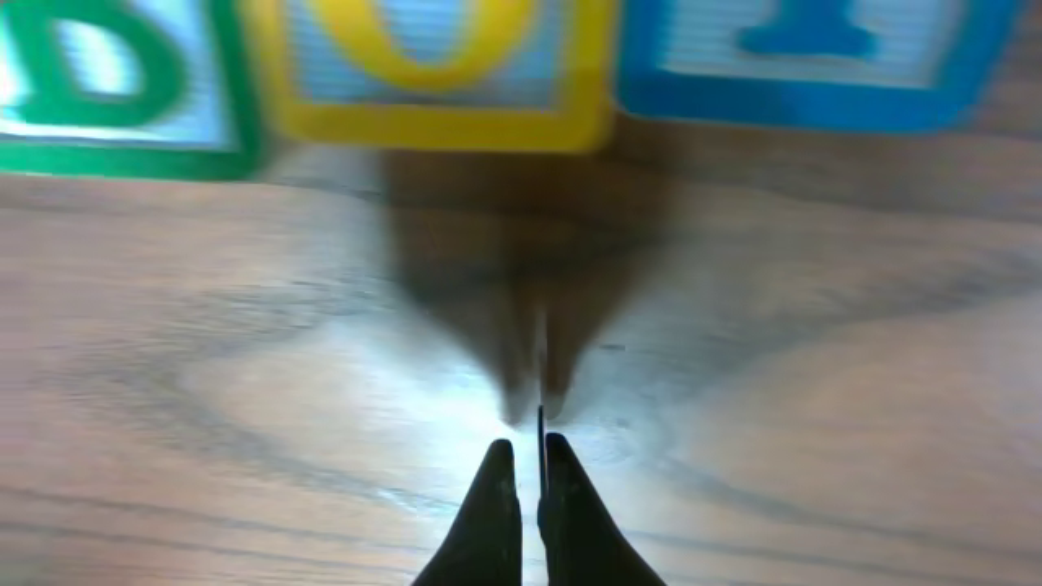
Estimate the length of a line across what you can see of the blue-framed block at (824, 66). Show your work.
True span ~ 3.0 cm
Edges: (619, 66), (993, 66)
Apparent span = 993 - 619 = 374 px
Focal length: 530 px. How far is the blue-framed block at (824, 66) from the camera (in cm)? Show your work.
Depth = focal length * true span / apparent span = 530 * 3.0 / 374 = 4.3 cm
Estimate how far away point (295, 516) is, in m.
0.125
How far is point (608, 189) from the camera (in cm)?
8.0
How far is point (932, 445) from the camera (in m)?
0.103
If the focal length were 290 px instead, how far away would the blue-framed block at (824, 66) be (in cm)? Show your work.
Depth = focal length * true span / apparent span = 290 * 3.0 / 374 = 2.3 cm
